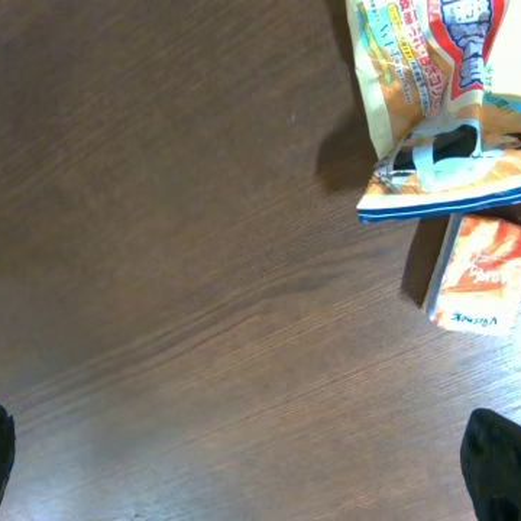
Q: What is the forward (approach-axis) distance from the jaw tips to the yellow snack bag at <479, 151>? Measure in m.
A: Approx. 0.182 metres.
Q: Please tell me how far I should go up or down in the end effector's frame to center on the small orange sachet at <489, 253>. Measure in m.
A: Down by 0.051 metres.
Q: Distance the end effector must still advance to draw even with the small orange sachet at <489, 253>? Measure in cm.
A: Approx. 20.5 centimetres.
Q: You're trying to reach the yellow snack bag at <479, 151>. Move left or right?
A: Right.
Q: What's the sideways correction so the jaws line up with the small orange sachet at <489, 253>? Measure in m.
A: Right by 0.162 metres.
